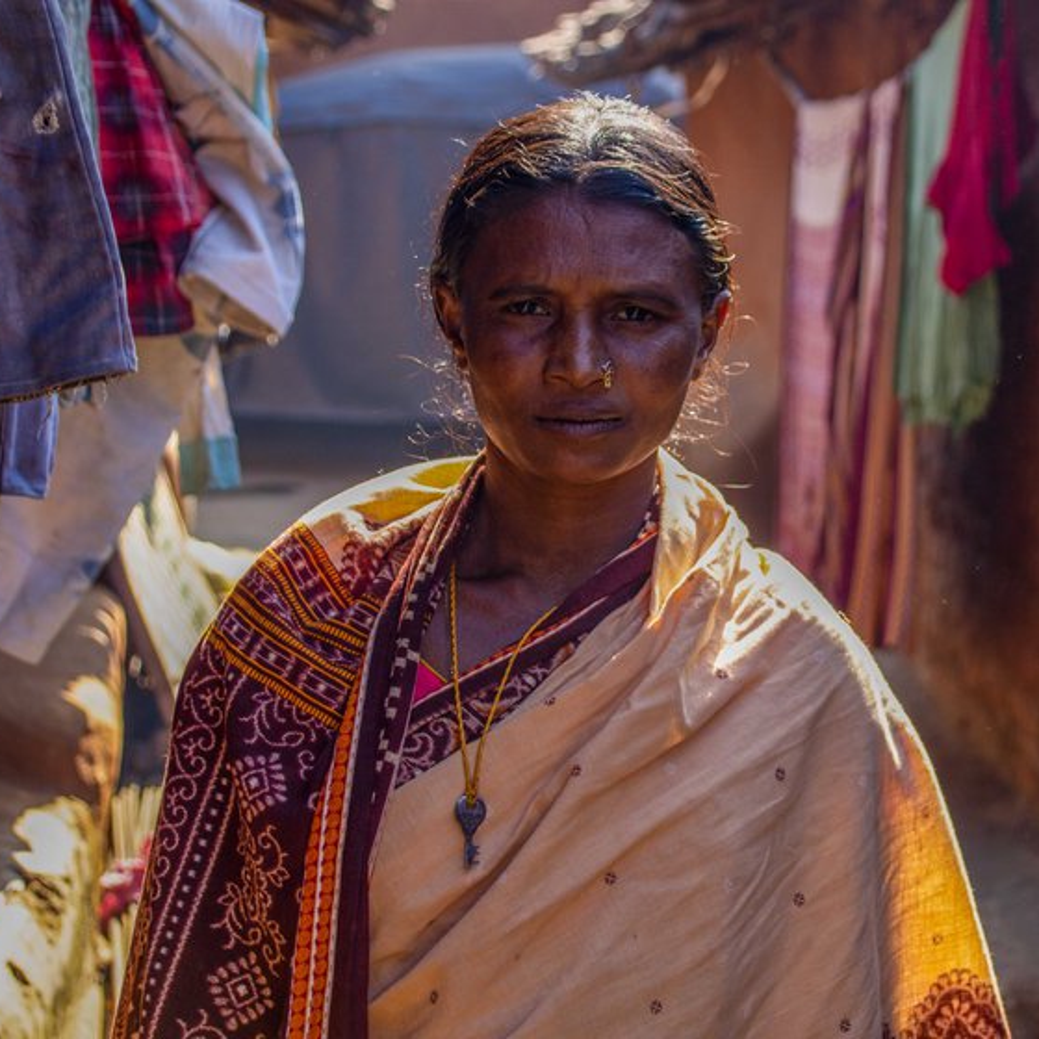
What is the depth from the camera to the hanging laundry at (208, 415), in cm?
387.5
